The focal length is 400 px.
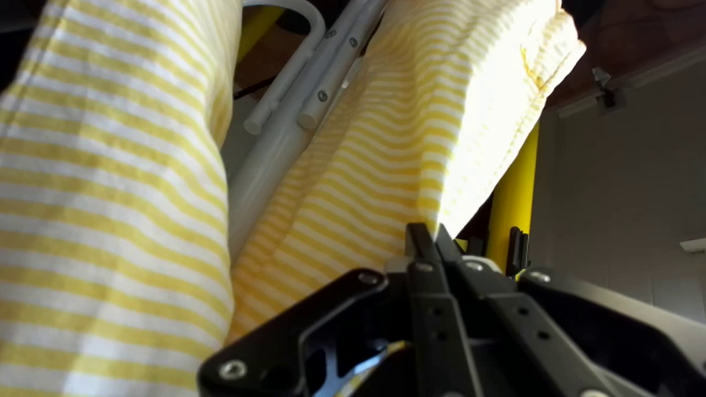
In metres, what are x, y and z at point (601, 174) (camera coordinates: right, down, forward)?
(0.711, -0.078, 1.173)

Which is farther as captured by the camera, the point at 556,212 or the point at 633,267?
the point at 556,212

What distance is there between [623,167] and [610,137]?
0.137m

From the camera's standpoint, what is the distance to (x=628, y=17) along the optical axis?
117.9 centimetres

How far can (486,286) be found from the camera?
11.5cm

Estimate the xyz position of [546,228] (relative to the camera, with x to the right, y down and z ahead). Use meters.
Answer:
(0.566, 0.081, 1.200)

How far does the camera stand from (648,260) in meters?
0.944

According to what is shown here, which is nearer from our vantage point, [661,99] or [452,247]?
[452,247]

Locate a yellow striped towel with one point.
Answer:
(359, 181)

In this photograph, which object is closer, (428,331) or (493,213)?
(428,331)

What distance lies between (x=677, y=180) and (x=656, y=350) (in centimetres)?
116.7

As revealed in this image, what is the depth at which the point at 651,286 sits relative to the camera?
0.907 m

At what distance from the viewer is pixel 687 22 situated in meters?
1.143

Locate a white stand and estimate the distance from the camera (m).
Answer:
[258, 173], 0.294 m

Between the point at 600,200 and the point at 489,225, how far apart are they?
0.638 m

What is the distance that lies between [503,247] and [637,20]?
99.9 centimetres

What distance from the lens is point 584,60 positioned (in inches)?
51.19

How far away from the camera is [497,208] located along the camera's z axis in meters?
0.691

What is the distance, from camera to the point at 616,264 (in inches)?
39.03
